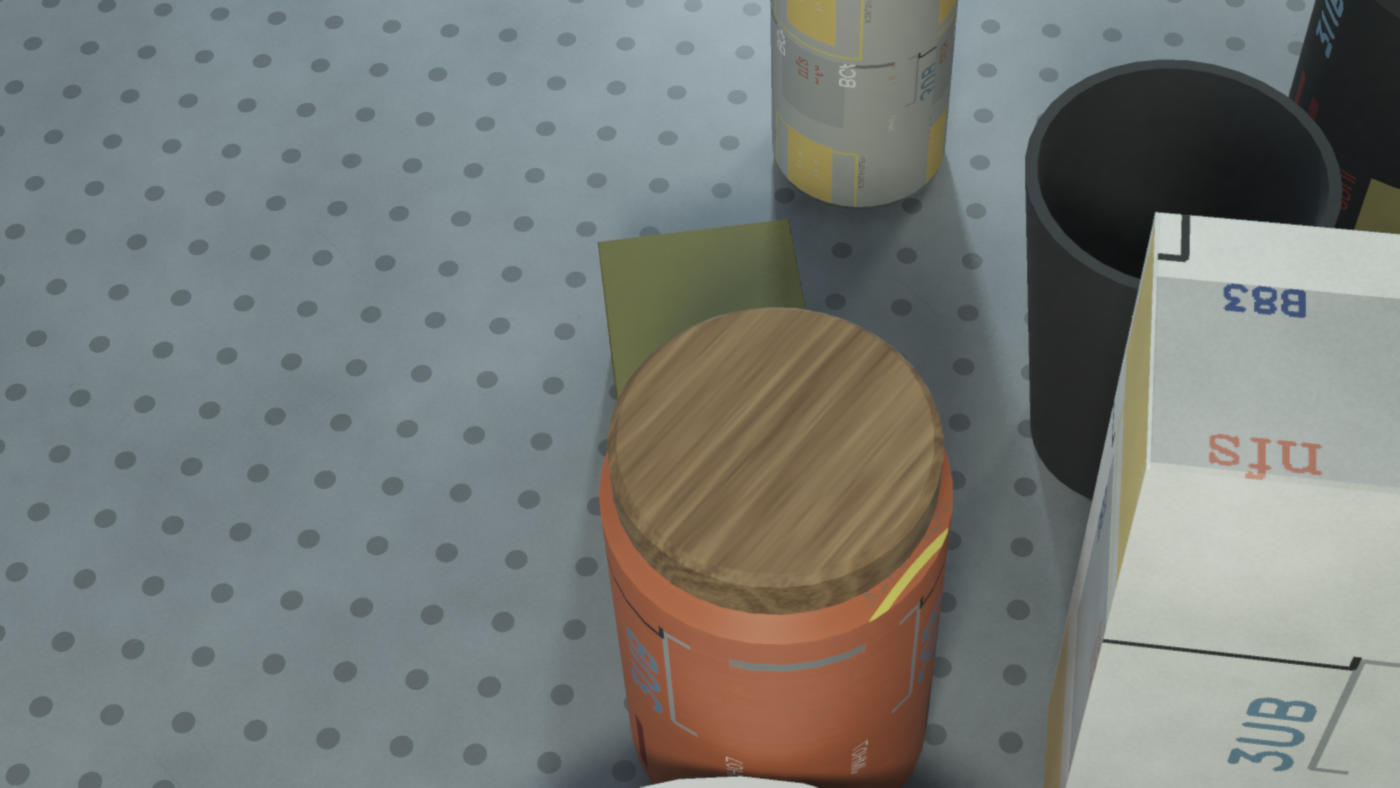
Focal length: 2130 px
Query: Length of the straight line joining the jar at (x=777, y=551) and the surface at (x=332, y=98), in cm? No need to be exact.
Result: approximately 31 centimetres
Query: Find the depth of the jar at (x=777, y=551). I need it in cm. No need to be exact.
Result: approximately 42 centimetres
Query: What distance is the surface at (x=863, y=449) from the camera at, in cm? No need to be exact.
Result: approximately 44 centimetres
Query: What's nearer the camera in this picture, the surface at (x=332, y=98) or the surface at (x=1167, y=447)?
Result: the surface at (x=1167, y=447)
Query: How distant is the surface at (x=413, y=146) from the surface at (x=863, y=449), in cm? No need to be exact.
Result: approximately 27 centimetres
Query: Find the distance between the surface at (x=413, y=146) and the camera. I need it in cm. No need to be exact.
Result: approximately 66 centimetres
